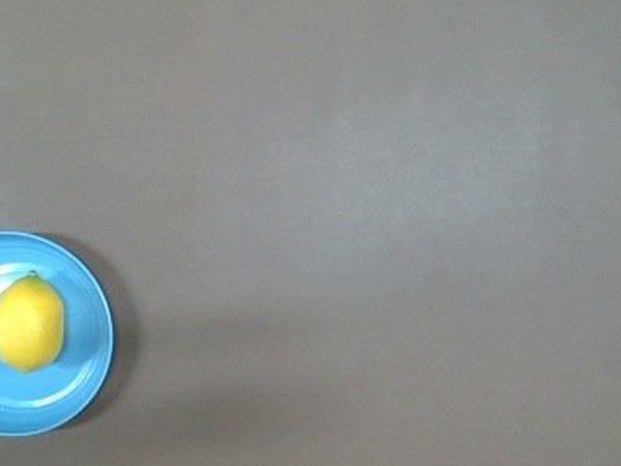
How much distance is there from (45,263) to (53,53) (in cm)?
20.5

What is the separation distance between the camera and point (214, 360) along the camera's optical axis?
0.602 meters

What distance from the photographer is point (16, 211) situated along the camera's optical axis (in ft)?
1.988

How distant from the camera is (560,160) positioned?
0.602m

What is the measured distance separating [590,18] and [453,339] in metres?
0.335

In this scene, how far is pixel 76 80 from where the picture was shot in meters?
0.607

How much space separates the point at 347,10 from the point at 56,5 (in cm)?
28.1

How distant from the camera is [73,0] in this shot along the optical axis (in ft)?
1.996

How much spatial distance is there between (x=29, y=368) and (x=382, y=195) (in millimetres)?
369

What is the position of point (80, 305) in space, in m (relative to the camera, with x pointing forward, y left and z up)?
(0.592, 0.225, -0.071)

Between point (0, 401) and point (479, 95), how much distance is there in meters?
0.555

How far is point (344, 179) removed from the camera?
0.604 m

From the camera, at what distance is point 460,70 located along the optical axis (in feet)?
1.982

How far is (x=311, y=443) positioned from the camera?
600 mm

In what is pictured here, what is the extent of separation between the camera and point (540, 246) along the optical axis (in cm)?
60.1

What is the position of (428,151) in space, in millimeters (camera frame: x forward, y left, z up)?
(603, -114, 78)

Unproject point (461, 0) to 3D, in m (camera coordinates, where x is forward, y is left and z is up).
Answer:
(0.605, -0.144, 0.221)

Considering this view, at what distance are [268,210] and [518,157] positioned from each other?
248 mm
